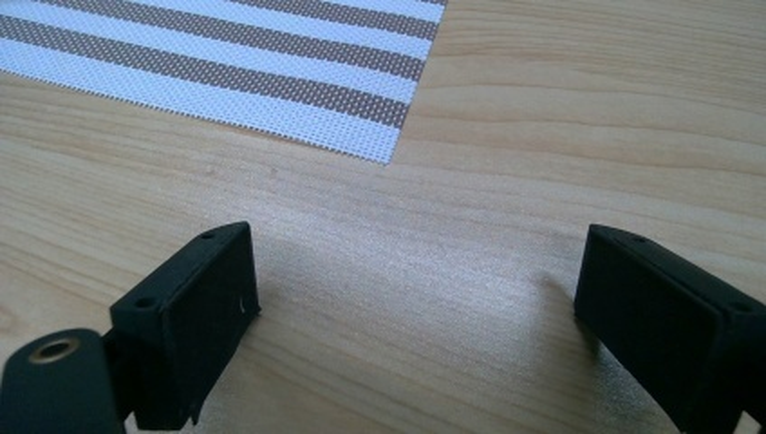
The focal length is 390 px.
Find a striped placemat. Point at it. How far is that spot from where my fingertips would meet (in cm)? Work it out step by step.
Where the fingertips would meet: pixel (413, 239), depth ~ 11.2 cm
Striped placemat: pixel (298, 69), depth ~ 14.2 cm
Forward = object depth - fingertip depth = 14.2 - 11.2 = 3.0 cm
Right of the fingertips ~ -3.9 cm
Down from the fingertips ~ -6.0 cm
Straight-line distance = sqrt(forward**2 + right**2 + down**2) = sqrt(3.0**2 + (-3.9)**2 + (-6.0)**2) = 7.8 cm
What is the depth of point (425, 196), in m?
0.117
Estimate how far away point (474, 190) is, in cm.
11.8
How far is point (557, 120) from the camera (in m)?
0.131
